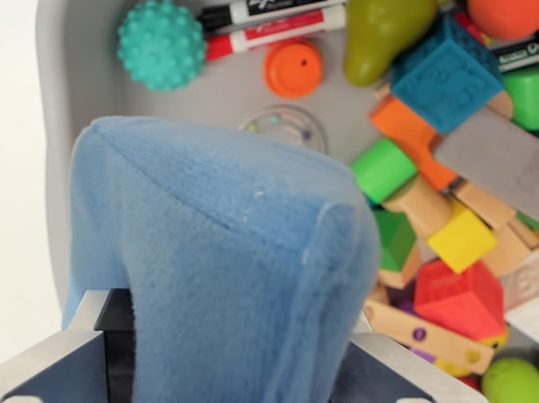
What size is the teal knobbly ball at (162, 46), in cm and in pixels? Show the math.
Actual span ≈ 6.4 cm
Opposite edges: (162, 0), (162, 90)
Span in the image = 90 − 0 = 90 px
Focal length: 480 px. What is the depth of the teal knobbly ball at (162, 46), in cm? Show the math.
Depth = focal length × actual span / span in the image = 480 × 6.4 / 90 = 34.1 cm
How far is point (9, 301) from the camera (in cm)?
48.2
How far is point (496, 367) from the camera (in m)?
0.490
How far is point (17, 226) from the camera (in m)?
0.459
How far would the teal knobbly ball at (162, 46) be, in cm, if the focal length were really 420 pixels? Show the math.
Depth = focal length × actual span / span in the image = 420 × 6.4 / 90 = 29.9 cm
